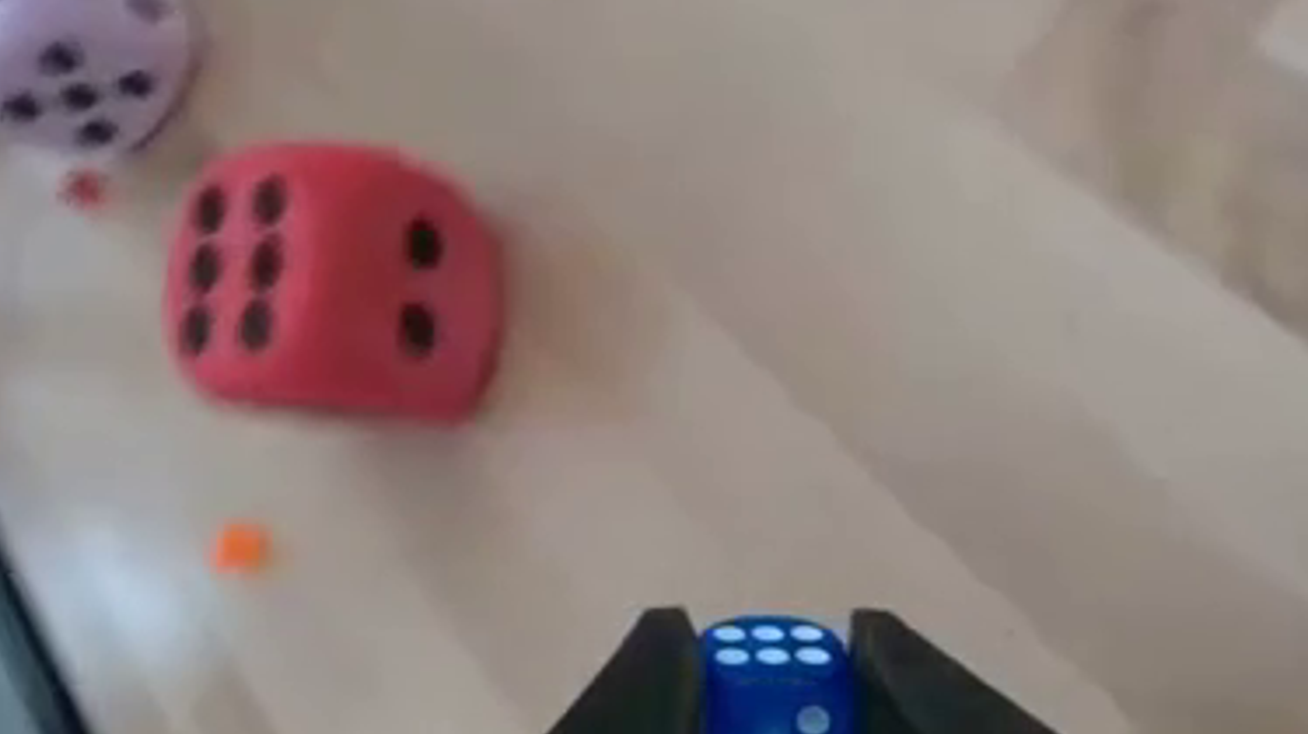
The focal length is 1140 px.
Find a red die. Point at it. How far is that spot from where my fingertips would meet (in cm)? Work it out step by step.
Where the fingertips would meet: at (785, 664), depth ~ 10.9 cm
Red die: at (333, 270), depth ~ 33.4 cm
Ahead = object depth - fingertip depth = 33.4 - 10.9 = 22.5 cm
Right of the fingertips ~ -11.1 cm
Down from the fingertips ~ -7.7 cm
Distance = sqrt(ahead**2 + right**2 + down**2) = sqrt(22.5**2 + (-11.1)**2 + (-7.7)**2) = 26.2 cm
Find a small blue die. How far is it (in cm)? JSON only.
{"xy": [774, 662], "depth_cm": 10.1}
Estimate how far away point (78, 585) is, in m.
0.519
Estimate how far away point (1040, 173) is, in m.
0.299
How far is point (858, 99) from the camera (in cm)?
32.9
